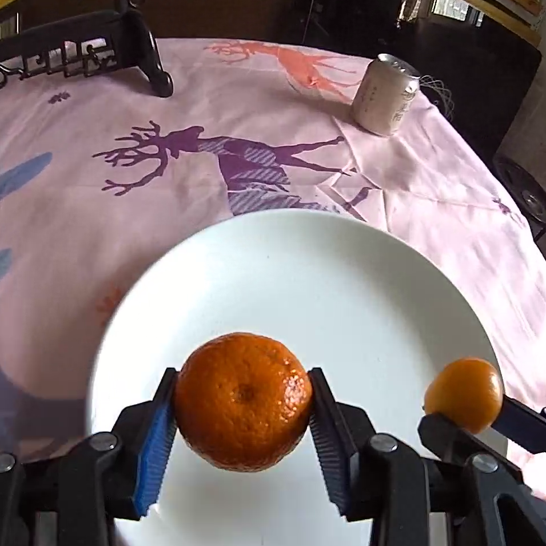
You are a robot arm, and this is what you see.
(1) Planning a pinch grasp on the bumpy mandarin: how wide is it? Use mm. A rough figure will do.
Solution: 42 millimeters.
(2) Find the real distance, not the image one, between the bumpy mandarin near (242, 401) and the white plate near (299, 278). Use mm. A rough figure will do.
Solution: 144 millimeters.
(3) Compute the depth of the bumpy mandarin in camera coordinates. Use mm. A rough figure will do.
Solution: 94 millimeters.
